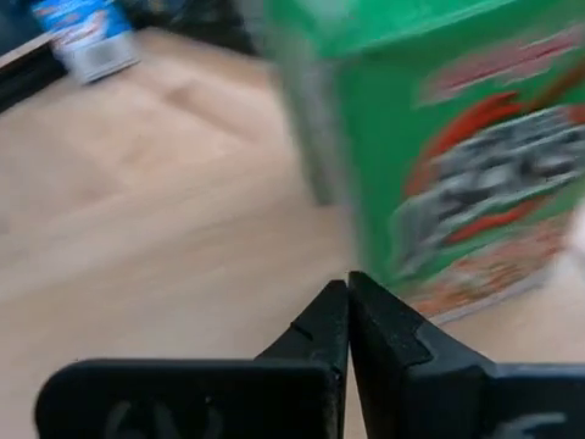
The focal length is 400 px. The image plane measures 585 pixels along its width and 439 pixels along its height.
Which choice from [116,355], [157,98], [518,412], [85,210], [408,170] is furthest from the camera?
[157,98]

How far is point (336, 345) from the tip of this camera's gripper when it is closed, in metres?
0.04

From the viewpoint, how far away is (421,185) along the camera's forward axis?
0.10m

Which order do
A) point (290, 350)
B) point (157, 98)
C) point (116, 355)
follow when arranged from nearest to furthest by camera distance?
point (290, 350) < point (116, 355) < point (157, 98)

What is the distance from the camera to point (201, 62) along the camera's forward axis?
1.442 ft

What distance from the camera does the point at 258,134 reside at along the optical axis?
333 mm

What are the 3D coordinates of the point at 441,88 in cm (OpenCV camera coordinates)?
(2.9, -2.6, 7.7)

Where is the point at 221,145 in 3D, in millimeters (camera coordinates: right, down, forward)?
(-59, -61, 334)

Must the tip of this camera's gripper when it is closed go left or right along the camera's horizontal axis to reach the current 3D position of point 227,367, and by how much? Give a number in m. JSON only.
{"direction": "left", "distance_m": 0.021}

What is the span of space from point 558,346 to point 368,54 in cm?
13.2

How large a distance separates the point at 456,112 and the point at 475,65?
0.034 feet

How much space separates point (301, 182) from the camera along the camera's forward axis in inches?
8.76

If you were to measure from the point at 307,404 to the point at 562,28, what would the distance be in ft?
0.27

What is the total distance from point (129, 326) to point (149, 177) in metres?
0.17

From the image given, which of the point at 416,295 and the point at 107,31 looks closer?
the point at 416,295

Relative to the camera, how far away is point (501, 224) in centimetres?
11.5

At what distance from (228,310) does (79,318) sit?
0.252ft

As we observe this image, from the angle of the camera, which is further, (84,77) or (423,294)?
(84,77)

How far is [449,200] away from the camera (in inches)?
3.99

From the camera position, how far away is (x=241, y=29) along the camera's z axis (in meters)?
0.45

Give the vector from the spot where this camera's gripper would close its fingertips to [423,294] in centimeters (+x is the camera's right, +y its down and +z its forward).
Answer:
(2.9, 0.6, 2.4)

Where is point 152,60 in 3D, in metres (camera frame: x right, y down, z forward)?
(-0.161, -0.185, 0.469)

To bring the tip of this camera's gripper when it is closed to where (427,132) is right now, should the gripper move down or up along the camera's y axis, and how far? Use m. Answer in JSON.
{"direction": "up", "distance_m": 0.038}

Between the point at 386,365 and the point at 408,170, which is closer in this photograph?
the point at 386,365

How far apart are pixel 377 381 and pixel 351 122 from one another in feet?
0.16

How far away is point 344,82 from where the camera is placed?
0.07m

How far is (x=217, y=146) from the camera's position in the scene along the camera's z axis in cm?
33.6
